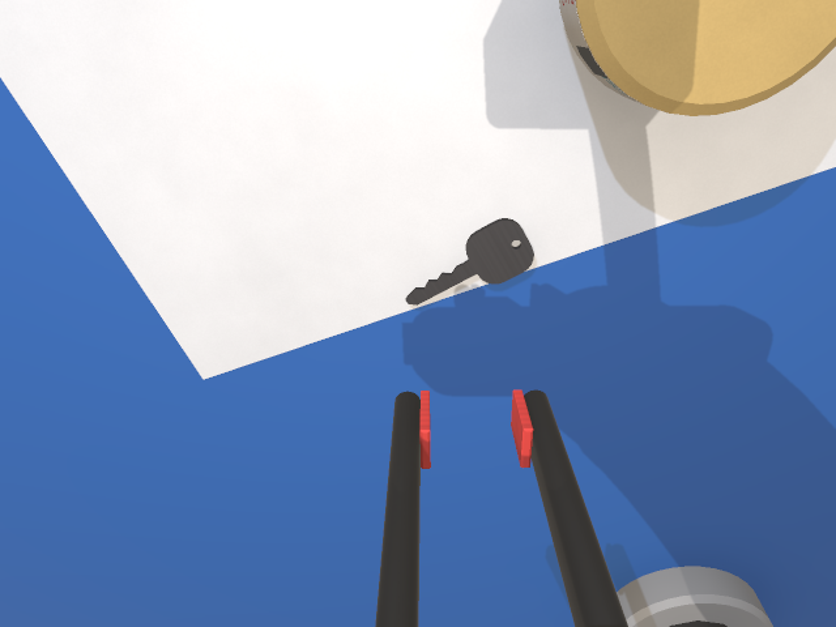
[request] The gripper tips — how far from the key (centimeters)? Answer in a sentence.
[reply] I estimate 10.3 cm.
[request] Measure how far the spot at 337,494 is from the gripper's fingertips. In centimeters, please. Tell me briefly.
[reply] About 18.4 cm from the spot at 337,494.
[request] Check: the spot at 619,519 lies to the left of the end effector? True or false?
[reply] False.
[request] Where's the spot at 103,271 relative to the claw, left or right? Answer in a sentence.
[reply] It's left for the spot at 103,271.
